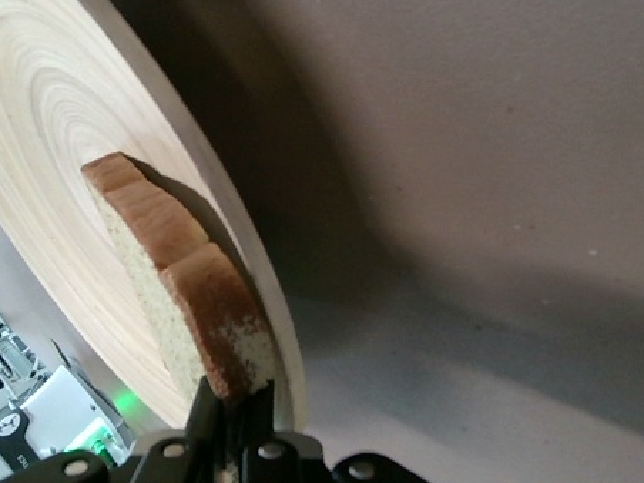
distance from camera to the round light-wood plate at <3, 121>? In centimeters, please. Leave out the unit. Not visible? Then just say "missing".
29.9

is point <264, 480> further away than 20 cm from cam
nope

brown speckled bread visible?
yep

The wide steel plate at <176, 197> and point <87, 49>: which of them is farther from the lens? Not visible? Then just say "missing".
missing

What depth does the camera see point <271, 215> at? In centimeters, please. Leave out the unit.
20.4

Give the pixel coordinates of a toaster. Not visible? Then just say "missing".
missing

